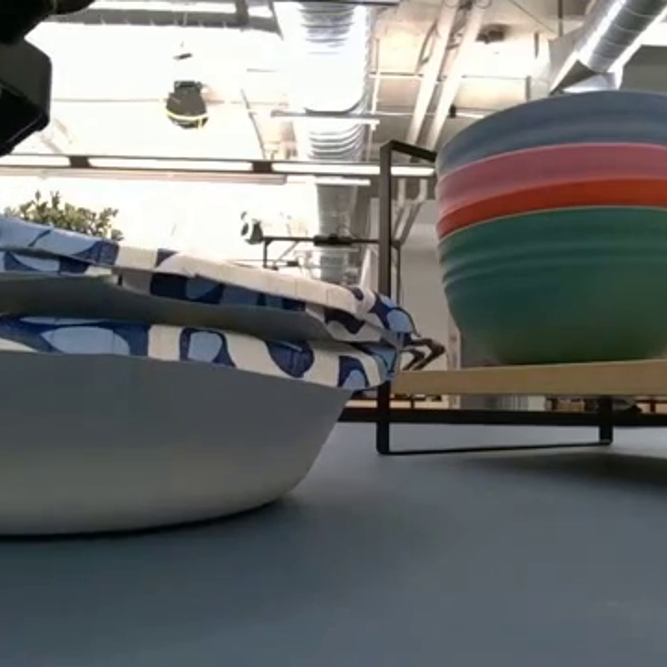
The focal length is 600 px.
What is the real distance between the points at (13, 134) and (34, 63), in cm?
3.3
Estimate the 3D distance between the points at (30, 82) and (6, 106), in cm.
1.6
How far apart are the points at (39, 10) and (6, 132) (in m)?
0.097
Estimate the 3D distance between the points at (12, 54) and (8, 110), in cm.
2.3
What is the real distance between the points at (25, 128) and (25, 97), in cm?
1.8
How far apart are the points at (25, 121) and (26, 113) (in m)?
0.005
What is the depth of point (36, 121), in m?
0.260
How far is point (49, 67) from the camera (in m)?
0.263
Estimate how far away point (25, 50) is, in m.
0.252
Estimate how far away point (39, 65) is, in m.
0.256
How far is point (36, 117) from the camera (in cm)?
26.1
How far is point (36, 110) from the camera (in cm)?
25.7
